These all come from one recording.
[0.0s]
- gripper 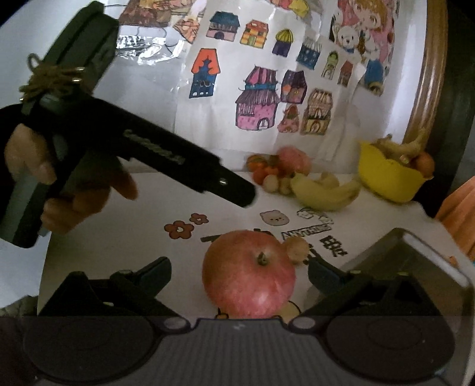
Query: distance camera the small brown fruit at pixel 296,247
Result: around 215 mm
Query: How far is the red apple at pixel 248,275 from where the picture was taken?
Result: around 135 mm
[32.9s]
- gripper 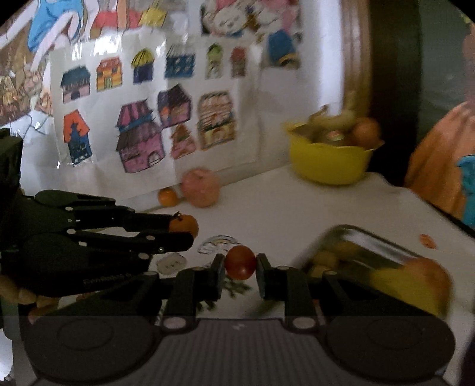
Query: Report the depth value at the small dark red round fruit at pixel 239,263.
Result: around 138 mm
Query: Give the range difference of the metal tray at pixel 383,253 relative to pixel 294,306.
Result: around 188 mm
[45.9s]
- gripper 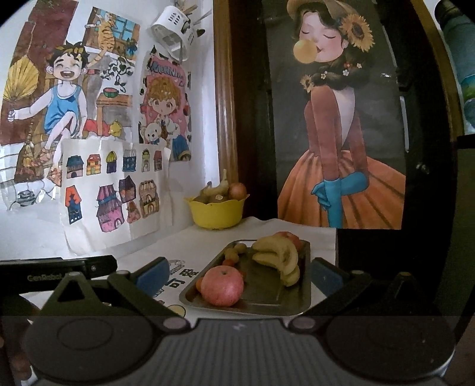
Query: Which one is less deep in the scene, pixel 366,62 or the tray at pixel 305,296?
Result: the tray at pixel 305,296
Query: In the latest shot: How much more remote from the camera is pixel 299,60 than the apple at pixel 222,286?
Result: around 525 mm
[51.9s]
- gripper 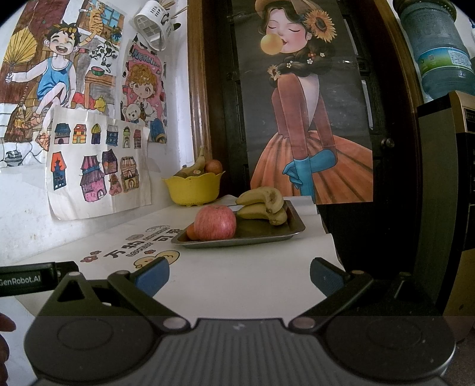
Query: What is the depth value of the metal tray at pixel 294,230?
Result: around 313 mm
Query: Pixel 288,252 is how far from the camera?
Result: around 279 mm
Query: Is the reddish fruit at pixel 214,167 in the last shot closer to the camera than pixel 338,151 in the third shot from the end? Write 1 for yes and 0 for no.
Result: 0
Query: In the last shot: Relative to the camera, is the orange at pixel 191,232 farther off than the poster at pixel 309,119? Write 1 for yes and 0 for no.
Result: 0
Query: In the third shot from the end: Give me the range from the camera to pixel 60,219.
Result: around 122 mm
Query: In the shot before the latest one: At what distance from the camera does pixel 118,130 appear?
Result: around 488 mm
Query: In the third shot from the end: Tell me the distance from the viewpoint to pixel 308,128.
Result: around 401 mm
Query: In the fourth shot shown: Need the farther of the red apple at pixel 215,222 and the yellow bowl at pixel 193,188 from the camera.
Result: the yellow bowl
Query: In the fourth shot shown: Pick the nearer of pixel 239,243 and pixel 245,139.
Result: pixel 239,243
